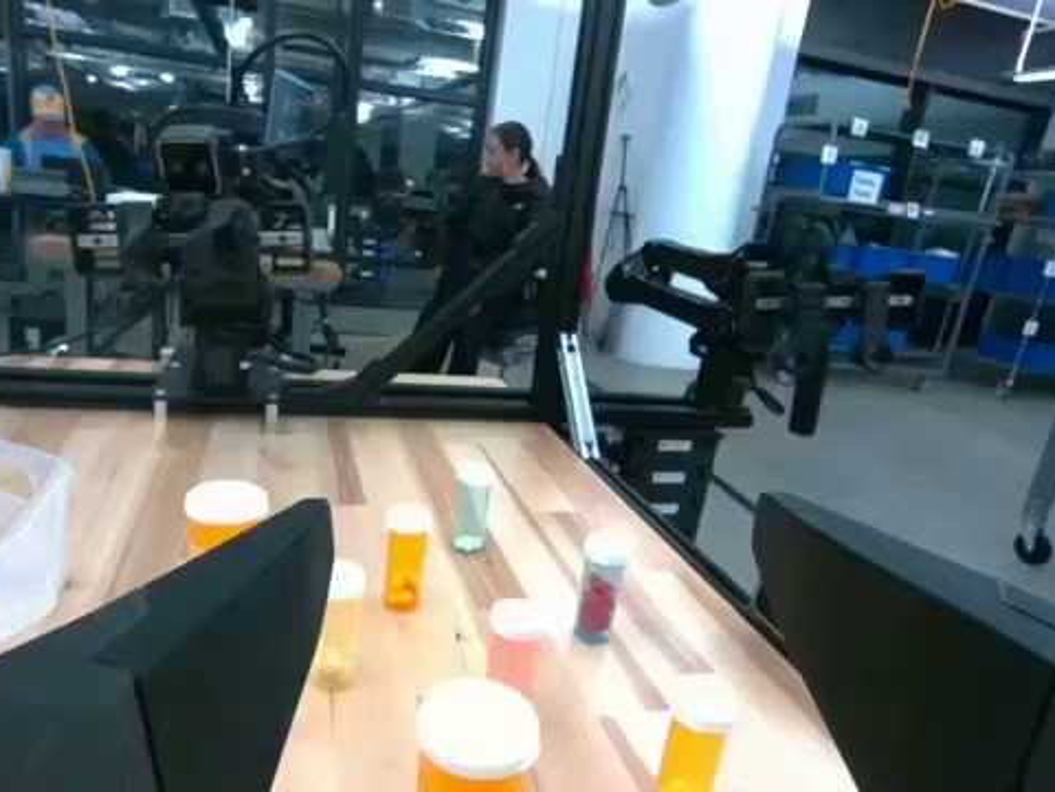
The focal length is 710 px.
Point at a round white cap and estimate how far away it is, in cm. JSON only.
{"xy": [704, 702], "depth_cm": 29.3}
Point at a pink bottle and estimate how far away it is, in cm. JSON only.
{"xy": [515, 617], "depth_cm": 33.8}
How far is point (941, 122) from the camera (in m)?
4.46
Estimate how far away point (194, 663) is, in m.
0.07
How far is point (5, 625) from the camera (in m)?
0.38
